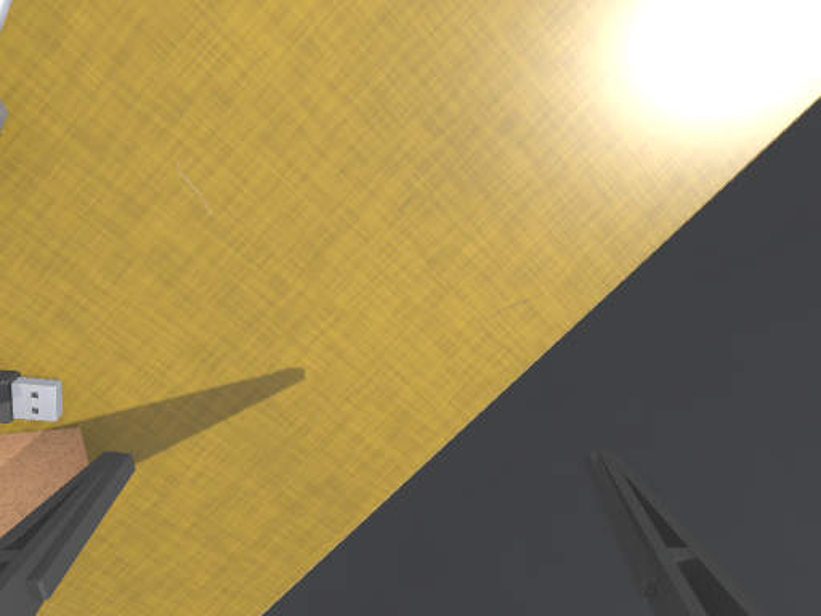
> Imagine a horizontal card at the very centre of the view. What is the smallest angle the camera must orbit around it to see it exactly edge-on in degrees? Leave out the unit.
69
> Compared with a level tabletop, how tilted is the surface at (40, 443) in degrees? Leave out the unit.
90
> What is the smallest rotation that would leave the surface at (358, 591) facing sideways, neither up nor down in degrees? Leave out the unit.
0
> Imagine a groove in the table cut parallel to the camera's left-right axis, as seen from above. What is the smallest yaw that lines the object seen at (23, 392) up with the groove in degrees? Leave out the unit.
10
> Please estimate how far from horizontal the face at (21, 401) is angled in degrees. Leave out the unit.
0
